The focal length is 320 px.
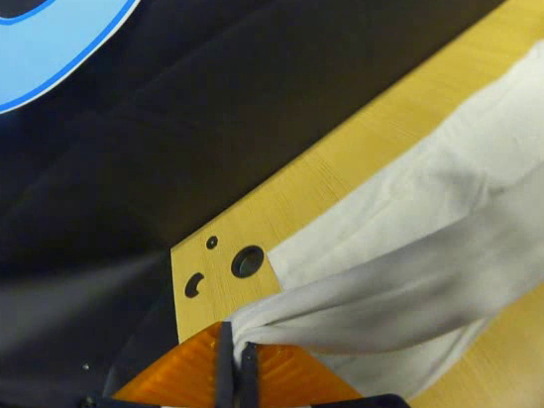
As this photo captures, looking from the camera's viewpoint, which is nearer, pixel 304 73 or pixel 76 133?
pixel 76 133

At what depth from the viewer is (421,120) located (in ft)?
1.375

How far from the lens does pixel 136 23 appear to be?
238mm

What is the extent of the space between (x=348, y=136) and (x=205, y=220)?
0.283 metres

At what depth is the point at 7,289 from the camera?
1.160 ft

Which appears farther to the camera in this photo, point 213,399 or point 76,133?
point 76,133

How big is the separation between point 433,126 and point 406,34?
167mm

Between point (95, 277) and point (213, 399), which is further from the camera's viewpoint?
point (95, 277)

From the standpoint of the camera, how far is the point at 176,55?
0.936 feet

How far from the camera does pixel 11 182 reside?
287 millimetres

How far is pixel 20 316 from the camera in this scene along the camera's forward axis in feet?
1.190

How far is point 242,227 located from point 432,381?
361 millimetres

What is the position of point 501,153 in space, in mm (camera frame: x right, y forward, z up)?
(270, 294, 60)

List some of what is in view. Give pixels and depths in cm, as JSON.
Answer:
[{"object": "black booth wall", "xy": [51, 147], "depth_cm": 28.8}]

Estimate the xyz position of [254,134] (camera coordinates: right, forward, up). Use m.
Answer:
(-0.023, 0.421, 0.108)

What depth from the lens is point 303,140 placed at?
0.475m

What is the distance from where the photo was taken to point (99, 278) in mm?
457

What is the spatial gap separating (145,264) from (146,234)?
78 millimetres
